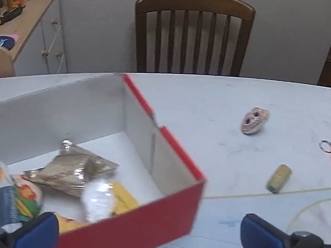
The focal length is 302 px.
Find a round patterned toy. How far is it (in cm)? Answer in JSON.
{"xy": [255, 120], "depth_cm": 48.5}
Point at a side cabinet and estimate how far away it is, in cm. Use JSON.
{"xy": [33, 25], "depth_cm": 76.0}
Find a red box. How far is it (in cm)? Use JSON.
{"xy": [134, 226], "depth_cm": 28.3}
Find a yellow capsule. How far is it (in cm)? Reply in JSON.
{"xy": [278, 179], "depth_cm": 41.6}
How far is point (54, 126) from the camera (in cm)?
42.5
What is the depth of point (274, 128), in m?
0.522
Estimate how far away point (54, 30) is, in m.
1.012
